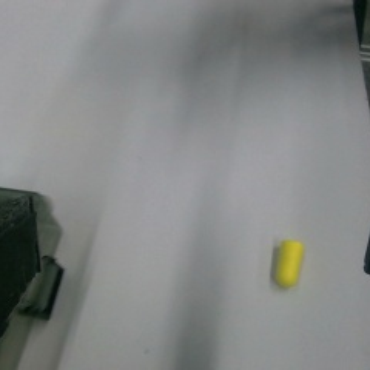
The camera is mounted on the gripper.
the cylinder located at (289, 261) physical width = 0.5 inches
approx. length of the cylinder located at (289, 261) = 1.0 inches
